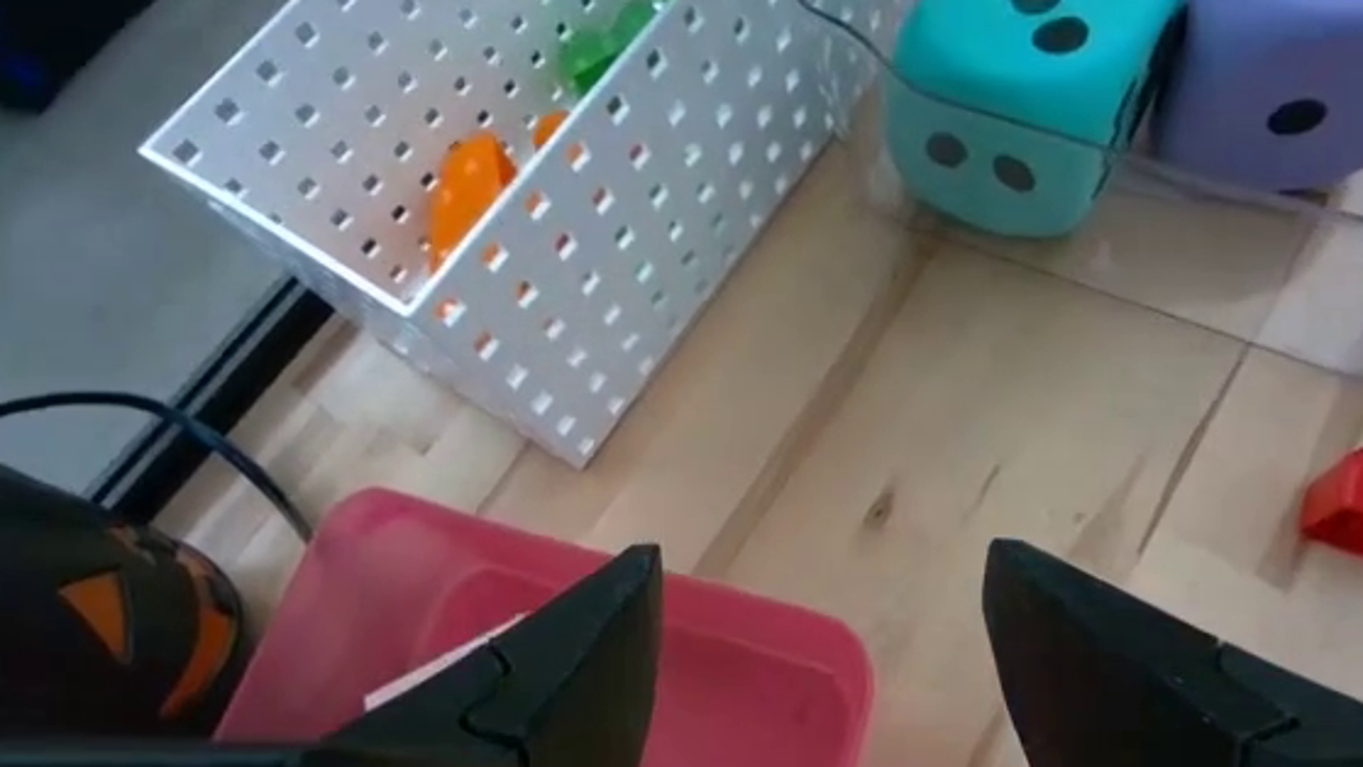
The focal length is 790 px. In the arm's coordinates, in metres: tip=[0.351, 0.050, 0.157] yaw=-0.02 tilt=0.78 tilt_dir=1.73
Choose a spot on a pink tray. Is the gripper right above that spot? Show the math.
Pink tray: at (714, 660)
Spot straight below the gripper: (879, 687)
Offset right in the image ~ -0.058 m
Offset up in the image ~ 0.013 m
Image right, in the arm's axes = (cos(yaw), sin(yaw)) = (cos(-0.02), sin(-0.02)) = (1.000, -0.020)
Image up, in the arm's axes = (-sin(yaw), cos(yaw)) = (0.020, 1.000)
Move = offset right * image right + offset up * image up = -0.058 * (1.000, -0.020) + 0.013 * (0.020, 1.000) = (-0.058, 0.014) m
Target = tip + move = (0.351, 0.050) + (-0.058, 0.014) = (0.293, 0.064) m
Length of the move = sqrt((-0.058)**2 + 0.014**2) = 0.060 m
Lined up (within 0.02 m)? 0.060 >= 0.02, so no
